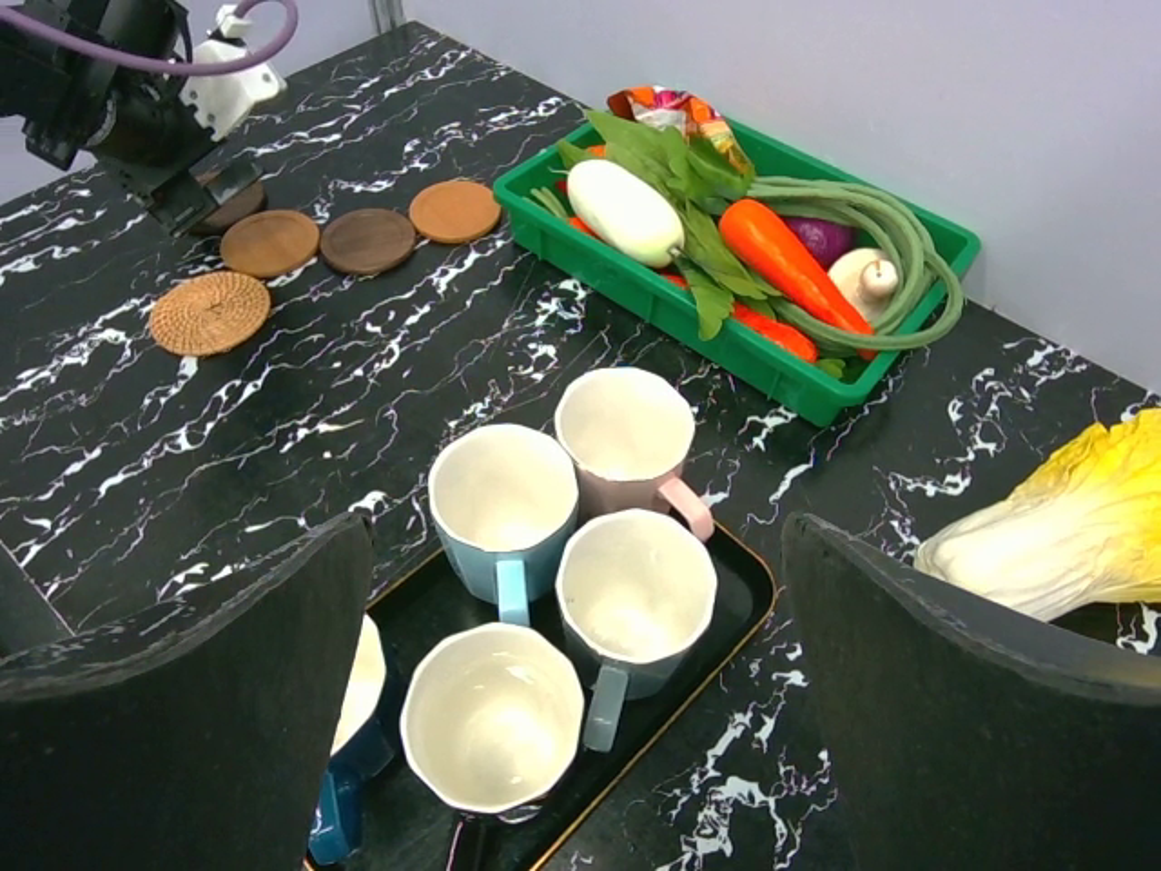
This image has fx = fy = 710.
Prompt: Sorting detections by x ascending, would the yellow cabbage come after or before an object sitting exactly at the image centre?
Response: after

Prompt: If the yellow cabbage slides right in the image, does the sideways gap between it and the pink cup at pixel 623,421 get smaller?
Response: no

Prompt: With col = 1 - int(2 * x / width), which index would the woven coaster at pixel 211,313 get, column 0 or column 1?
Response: column 1

